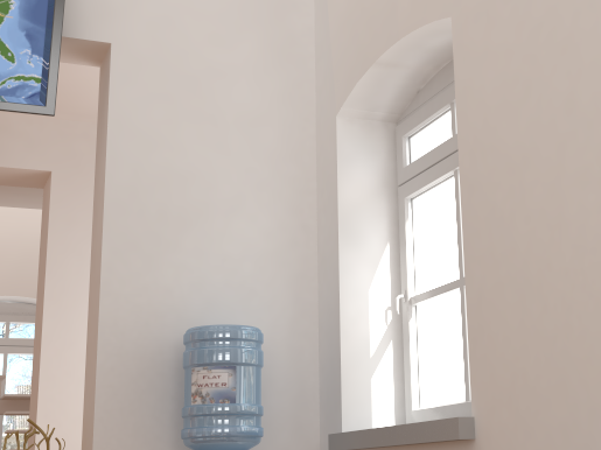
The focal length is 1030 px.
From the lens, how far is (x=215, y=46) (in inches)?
221

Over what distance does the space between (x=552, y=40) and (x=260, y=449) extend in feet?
8.75

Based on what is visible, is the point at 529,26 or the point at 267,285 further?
the point at 267,285

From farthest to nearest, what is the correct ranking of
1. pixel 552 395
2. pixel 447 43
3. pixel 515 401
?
pixel 447 43, pixel 515 401, pixel 552 395

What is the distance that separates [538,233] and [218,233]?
2.26 metres

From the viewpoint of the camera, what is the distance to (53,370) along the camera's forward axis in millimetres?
7351

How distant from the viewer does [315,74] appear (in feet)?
18.9

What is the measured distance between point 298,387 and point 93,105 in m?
3.08

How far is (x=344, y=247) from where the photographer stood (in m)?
5.26

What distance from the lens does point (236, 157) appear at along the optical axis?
18.0 ft

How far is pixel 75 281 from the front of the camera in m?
7.54

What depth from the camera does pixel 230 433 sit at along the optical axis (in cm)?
471

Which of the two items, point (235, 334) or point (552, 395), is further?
point (235, 334)

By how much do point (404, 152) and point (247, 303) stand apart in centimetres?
112

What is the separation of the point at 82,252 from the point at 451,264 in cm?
319

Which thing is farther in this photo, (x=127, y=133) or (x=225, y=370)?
(x=127, y=133)

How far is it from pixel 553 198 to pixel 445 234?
2070 mm

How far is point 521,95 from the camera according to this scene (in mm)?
3648

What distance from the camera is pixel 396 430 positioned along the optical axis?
430 centimetres

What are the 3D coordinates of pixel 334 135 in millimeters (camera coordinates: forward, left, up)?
(5418, -179, 469)

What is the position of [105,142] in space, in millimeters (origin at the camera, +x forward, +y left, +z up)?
(5320, 980, 418)

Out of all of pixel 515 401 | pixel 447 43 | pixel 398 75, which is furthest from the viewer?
pixel 398 75

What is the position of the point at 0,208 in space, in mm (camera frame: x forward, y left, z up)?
(11403, 3196, 189)
